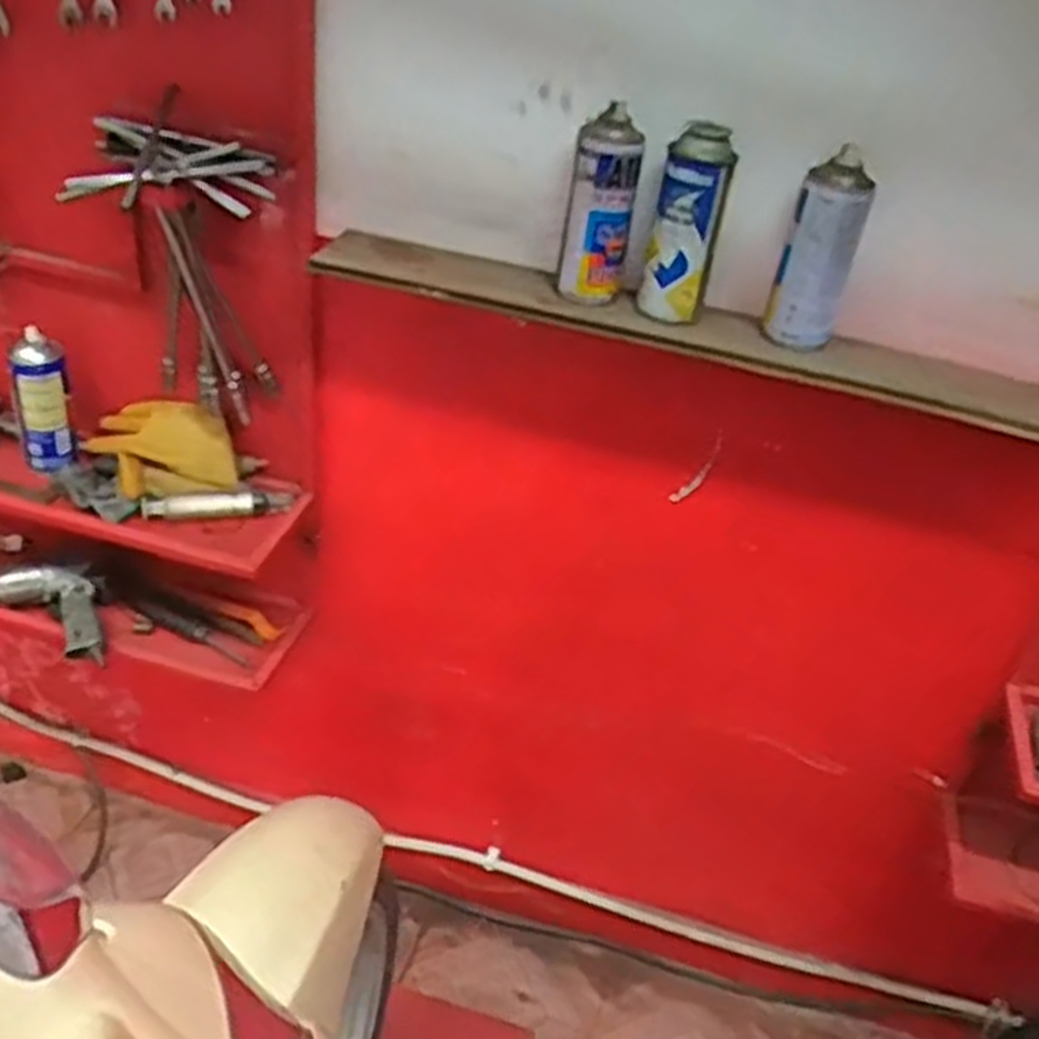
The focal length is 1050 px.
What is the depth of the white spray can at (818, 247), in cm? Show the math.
Edges: (852, 143), (789, 348)
Physical span ≈ 20.3 cm
Apparent span = √((852 - 789)² + (348 - 143)²) = 214 px
Depth = focal length · physical span / apparent span = 1050 · 20.3 / 214 = 99.6 cm
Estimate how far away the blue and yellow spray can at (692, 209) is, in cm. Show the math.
Edges: (709, 121), (660, 322)
Physical span ≈ 19.6 cm
Apparent span = √((709 - 660)² + (322 - 121)²) = 207 px
Depth = focal length · physical span / apparent span = 1050 · 19.6 / 207 = 99.4 cm
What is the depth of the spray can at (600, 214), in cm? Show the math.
Edges: (618, 100), (584, 304)
Physical span ≈ 19.9 cm
Apparent span = √((618 - 584)² + (304 - 100)²) = 207 px
Depth = focal length · physical span / apparent span = 1050 · 19.9 / 207 = 100.9 cm
